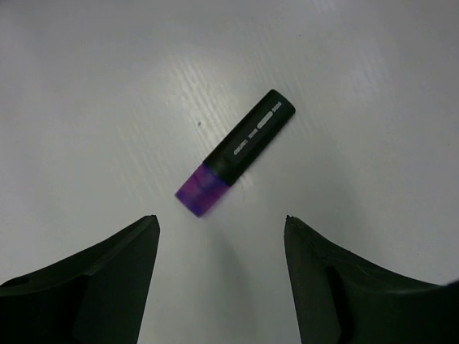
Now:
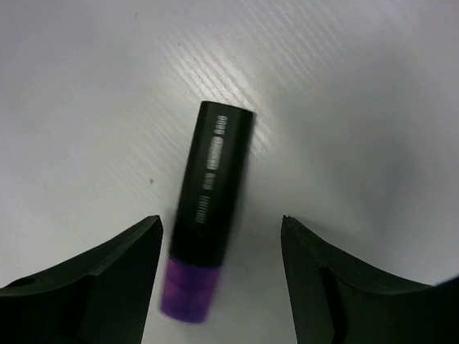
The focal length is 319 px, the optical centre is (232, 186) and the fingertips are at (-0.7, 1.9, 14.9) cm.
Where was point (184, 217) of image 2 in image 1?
[225, 145]
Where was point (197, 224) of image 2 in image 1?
[233, 154]
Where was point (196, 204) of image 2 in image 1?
[238, 143]
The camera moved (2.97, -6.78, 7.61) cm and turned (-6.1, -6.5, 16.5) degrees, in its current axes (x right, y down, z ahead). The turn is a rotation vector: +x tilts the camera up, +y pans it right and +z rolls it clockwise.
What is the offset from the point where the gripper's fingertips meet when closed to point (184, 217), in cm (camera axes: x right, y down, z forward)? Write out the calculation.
In image 1: (225, 145)
Lens distortion: small
With the camera's turn undone = (225, 145) rotated by (6.1, 6.5, -16.5) degrees = (244, 109)
Parallax in y = 109 - 217 = -108 px
Pixels from centre = 109 - 186 = -77 px
Depth = (focal length * move down - pixels from centre * move ahead) / parallax = (319 * (-6.78) - (-77) * 7.61) / (-108) = (-2162.82 - (-585.97)) / (-108) = -1576.85 / (-108) = 14.6 cm
Right of the camera = (x - centre x) * depth / focal length = (184 - 232) * 14.6 / 319 = -2.2 cm
Down from the camera = (y - centre y) * depth / focal length = (217 - 186) * 14.6 / 319 = 1.4 cm
Offset = (right, down, depth) - fingertips = (-2.2, 1.4, 14.6) - (-0.7, 1.9, 14.9) = (-1.5, -0.5, -0.3) cm
Between the fingers? yes
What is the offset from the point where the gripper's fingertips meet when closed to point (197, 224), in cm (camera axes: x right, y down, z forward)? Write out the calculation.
In image 1: (233, 154)
Lens distortion: small
With the camera's turn undone = (233, 154) rotated by (6.1, 6.5, -16.5) degrees = (255, 115)
Parallax in y = 115 - 224 = -109 px
Pixels from centre = 115 - 186 = -71 px
Depth = (focal length * move down - pixels from centre * move ahead) / parallax = (319 * (-6.78) - (-71) * 7.61) / (-109) = (-2162.82 - (-540.31)) / (-109) = -1622.51 / (-109) = 14.9 cm
Right of the camera = (x - centre x) * depth / focal length = (197 - 232) * 14.9 / 319 = -1.6 cm
Down from the camera = (y - centre y) * depth / focal length = (224 - 186) * 14.9 / 319 = 1.8 cm
Offset = (right, down, depth) - fingertips = (-1.6, 1.8, 14.9) - (-0.7, 1.9, 14.9) = (-0.9, -0.1, 0.0) cm
Between the fingers? yes
